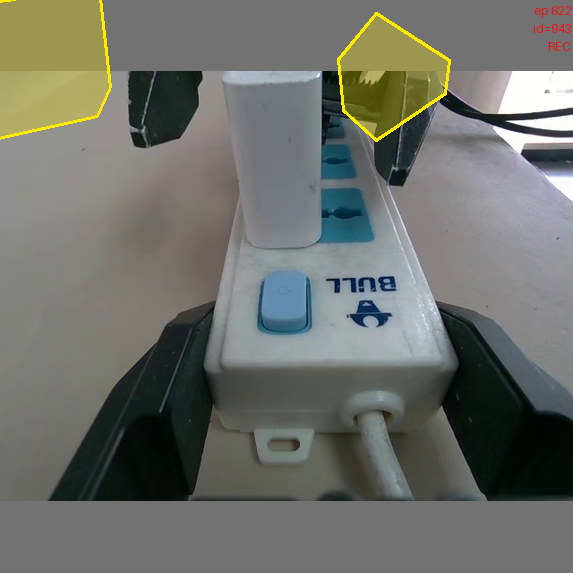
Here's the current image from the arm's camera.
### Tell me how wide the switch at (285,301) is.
1.1 cm

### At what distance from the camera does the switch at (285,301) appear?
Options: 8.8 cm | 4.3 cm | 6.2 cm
8.8 cm

